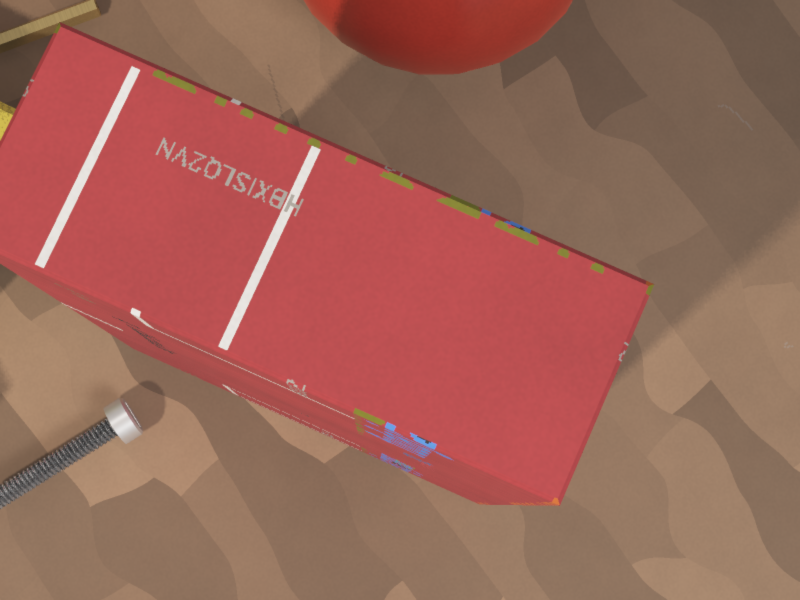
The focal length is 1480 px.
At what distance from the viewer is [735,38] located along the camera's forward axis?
0.41m

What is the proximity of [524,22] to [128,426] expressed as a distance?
14.5 cm

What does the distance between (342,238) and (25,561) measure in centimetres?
20.2

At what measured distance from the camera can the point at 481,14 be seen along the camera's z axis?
35.3 cm

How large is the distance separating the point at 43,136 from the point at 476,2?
0.15 metres

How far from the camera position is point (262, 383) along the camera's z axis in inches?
10.34

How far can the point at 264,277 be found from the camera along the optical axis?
8.95 inches

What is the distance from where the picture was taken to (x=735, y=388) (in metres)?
0.40

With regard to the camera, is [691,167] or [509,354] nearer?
[509,354]

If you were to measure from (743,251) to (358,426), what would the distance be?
18.0 cm

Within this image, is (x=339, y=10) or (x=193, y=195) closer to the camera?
(x=193, y=195)

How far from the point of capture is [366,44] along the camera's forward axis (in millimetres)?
368

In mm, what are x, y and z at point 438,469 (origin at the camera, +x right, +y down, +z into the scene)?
(8, 33, 290)

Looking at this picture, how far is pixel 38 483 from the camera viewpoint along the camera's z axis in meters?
0.39

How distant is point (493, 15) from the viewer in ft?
1.16

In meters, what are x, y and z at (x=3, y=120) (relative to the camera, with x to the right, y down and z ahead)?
(-0.100, -0.045, 0.373)

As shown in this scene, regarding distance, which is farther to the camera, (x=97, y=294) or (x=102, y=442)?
(x=102, y=442)
